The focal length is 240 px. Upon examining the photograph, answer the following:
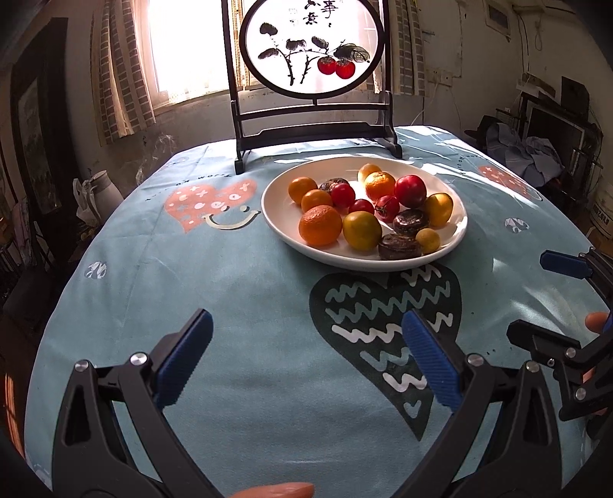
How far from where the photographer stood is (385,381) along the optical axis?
0.142m

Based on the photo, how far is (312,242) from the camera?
23.5cm

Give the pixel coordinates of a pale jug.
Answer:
(102, 189)

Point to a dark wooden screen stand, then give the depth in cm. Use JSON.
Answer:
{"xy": [314, 130], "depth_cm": 48.6}

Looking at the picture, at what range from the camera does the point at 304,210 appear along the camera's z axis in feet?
0.895

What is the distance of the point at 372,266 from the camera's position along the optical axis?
0.184 metres

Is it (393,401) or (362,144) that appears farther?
(362,144)

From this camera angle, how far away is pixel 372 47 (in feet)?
1.141

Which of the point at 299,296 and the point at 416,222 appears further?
the point at 416,222

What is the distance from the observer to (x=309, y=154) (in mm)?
473

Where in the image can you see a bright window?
(184,46)

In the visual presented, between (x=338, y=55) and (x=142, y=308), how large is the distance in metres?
0.545

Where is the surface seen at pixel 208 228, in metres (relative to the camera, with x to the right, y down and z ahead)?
(-0.129, -0.020, 0.290)

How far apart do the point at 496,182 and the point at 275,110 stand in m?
0.483

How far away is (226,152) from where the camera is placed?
1.804 feet

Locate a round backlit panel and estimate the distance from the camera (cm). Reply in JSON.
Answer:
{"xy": [312, 41], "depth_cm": 35.5}

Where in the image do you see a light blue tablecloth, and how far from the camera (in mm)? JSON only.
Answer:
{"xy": [238, 290], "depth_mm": 213}

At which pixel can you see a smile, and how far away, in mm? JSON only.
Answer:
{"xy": [229, 225], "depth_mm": 293}

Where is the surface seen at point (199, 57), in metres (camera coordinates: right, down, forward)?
(-0.507, -0.880, 0.771)

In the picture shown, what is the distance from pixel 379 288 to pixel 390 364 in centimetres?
7.4

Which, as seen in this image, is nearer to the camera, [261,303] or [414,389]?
[414,389]

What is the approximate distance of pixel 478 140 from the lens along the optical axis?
92.7 centimetres

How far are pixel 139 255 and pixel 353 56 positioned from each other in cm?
52.6
